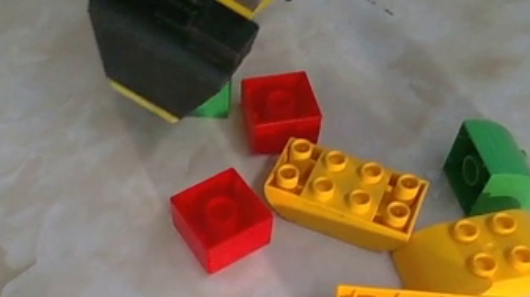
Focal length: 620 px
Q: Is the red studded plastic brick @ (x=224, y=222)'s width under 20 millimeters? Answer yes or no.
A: no
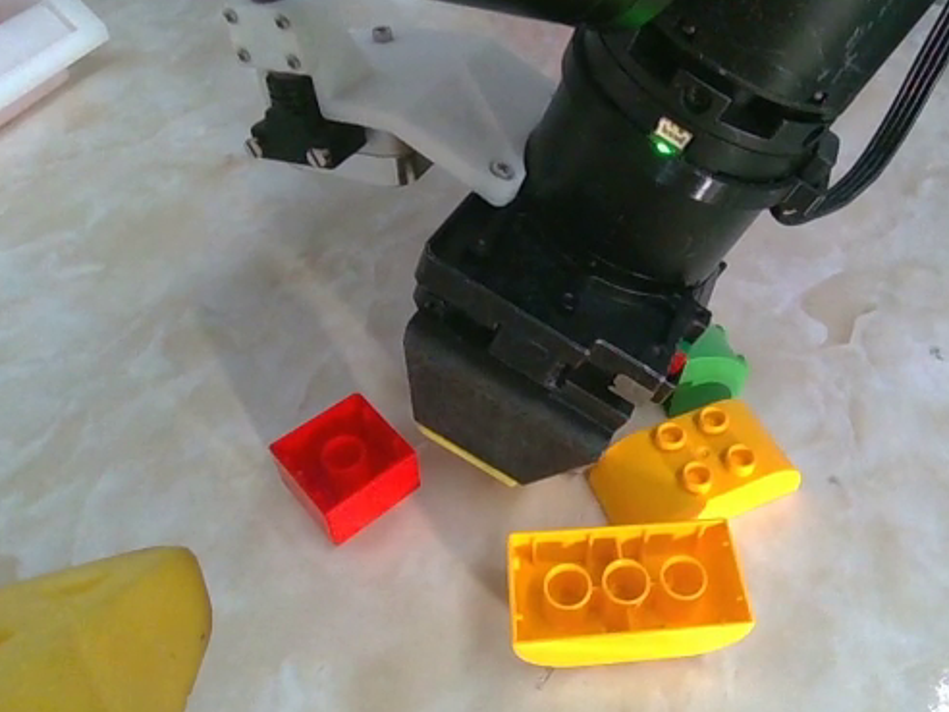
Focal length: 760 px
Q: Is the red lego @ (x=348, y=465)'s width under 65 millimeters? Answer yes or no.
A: yes
